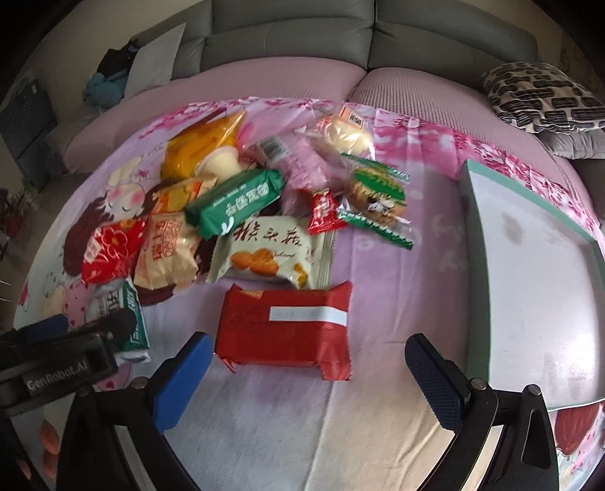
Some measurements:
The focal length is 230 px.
As the crow flies, the tray at (476, 264) to the red packet at (286, 331) is 14.2 centimetres.
The camera sees pixel (279, 408) at a depth of 11.6 centimetres.
The range from the camera to the pink cover at (264, 81) is 43.5 centimetres.
